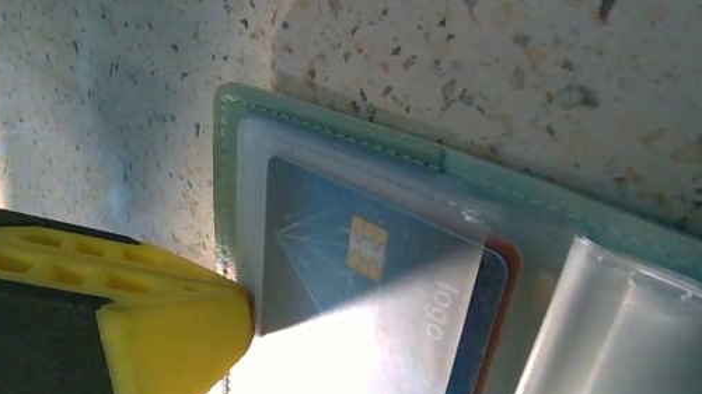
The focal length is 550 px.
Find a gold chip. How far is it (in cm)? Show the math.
Pixel: (365, 247)
Edges: (363, 274), (370, 222)
Apparent size = sqrt((370 - 363)^2 + (274 - 222)^2) = 52 px
Actual size ≈ 1.0 cm
Distance = focal length * actual size / apparent size = 550 * 1.0 / 52 = 10.6 cm
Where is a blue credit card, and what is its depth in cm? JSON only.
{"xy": [310, 278], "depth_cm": 11.6}
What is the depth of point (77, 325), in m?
0.101
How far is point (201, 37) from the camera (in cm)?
13.5
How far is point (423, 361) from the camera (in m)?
0.099
